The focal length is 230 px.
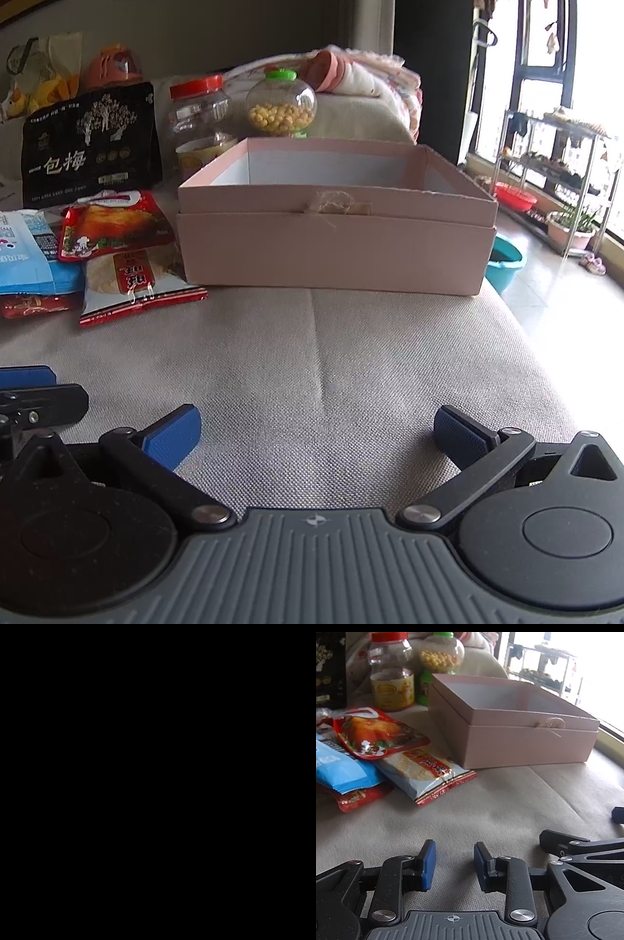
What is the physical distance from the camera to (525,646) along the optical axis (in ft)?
7.368

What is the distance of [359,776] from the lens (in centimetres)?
17.7

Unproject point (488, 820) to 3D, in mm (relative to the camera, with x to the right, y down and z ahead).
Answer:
(16, 30, 202)

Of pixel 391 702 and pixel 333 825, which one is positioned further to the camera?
pixel 391 702

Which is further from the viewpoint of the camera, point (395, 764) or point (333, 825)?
point (395, 764)

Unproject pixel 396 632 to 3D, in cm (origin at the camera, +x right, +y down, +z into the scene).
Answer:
(-11.6, -25.6, 31.4)

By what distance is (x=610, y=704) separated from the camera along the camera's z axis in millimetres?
2053

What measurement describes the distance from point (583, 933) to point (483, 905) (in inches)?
3.77

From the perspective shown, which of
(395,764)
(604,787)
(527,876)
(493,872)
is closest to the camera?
(527,876)

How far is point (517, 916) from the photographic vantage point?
0.062 meters

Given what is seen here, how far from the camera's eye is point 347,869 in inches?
3.24

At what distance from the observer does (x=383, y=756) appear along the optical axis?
0.701ft

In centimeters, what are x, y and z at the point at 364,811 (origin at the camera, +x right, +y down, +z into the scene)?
(-9.0, 2.2, 18.6)

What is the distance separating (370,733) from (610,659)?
262.0 cm

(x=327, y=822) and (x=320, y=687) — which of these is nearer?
(x=327, y=822)

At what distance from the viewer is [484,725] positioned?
23.4 cm

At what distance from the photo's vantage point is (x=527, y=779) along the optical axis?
0.262 metres

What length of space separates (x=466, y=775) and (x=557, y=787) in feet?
0.347

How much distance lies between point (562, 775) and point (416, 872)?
23.5 cm

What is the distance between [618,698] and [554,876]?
2.589 m

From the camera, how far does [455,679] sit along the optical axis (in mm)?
382

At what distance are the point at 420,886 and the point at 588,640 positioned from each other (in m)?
2.864

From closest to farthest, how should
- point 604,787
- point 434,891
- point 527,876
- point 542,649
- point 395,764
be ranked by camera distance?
point 527,876
point 434,891
point 395,764
point 604,787
point 542,649
